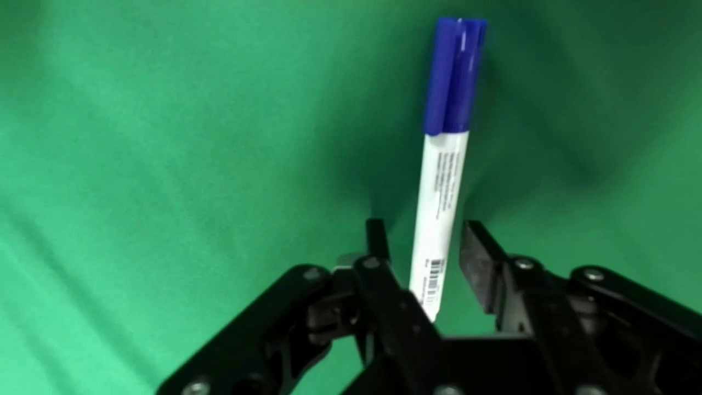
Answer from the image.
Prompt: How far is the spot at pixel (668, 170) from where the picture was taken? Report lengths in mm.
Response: About 167 mm

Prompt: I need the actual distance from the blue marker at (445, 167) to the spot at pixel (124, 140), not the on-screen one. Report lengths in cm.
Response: About 12.5 cm

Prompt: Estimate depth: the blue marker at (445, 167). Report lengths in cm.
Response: About 15.1 cm

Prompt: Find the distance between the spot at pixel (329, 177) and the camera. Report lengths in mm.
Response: About 167 mm

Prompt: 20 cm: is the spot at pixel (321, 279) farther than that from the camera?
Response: No

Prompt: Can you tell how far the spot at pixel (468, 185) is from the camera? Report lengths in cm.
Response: About 16.9 cm

